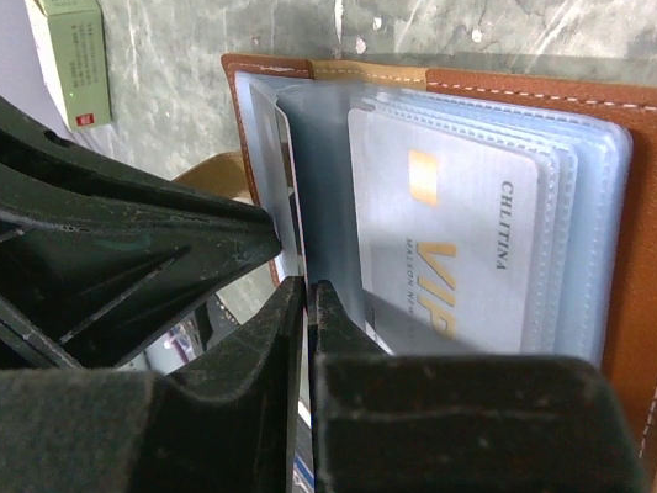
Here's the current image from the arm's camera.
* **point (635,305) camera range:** 3.2 inches
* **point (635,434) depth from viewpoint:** 3.8 inches
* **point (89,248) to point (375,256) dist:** 3.3 inches
